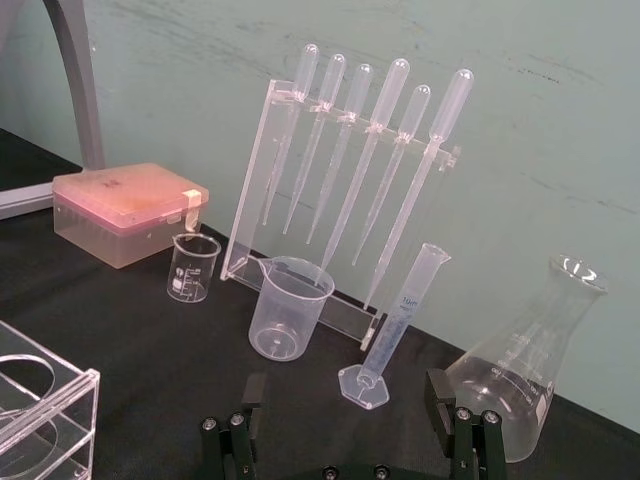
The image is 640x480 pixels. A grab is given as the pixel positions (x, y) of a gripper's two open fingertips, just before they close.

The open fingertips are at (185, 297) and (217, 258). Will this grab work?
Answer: No

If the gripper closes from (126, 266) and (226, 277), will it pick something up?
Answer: No

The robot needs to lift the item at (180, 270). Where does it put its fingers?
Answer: [[167, 251], [211, 299]]

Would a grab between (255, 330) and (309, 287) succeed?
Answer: No

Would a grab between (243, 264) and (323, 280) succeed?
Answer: No

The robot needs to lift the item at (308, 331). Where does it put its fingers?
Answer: [[236, 289], [334, 323]]

